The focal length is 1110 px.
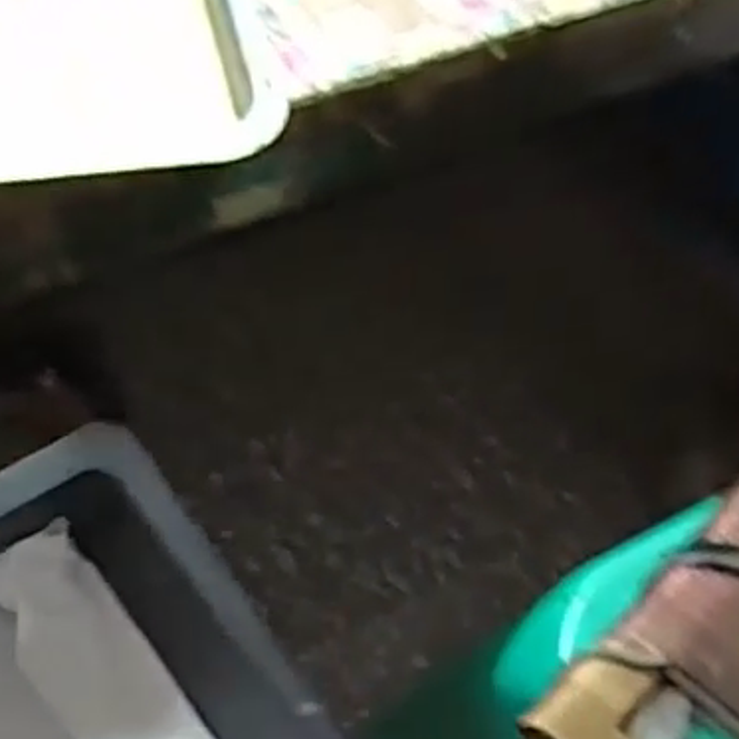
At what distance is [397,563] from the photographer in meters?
1.153

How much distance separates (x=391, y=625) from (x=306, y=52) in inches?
27.41

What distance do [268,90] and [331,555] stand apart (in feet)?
2.373

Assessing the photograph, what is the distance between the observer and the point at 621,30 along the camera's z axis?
1.949 feet

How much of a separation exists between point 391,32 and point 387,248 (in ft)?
2.198

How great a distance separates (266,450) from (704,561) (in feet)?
2.130

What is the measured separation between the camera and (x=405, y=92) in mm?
529

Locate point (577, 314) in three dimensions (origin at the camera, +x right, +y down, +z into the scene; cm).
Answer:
(22.0, -5.4, 127.1)

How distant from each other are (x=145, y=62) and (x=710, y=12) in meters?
0.300

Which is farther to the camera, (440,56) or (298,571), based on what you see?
(298,571)

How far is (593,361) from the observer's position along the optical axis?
1289 millimetres

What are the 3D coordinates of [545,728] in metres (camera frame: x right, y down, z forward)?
(0.092, 0.188, 0.579)

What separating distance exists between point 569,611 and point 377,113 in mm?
306

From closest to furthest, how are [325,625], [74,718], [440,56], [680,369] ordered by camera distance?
[74,718] < [440,56] < [325,625] < [680,369]

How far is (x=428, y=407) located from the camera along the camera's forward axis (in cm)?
129.0

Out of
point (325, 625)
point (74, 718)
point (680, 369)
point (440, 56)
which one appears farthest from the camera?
point (680, 369)

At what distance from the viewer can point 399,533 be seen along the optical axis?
3.850 feet

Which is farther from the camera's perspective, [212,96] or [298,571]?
[298,571]

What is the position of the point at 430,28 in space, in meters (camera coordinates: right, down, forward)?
(0.025, -0.150, 0.535)

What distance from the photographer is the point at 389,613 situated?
1096 millimetres

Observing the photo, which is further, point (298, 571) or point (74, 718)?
point (298, 571)

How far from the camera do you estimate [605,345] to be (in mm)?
1284

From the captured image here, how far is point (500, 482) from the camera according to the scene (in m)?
1.199
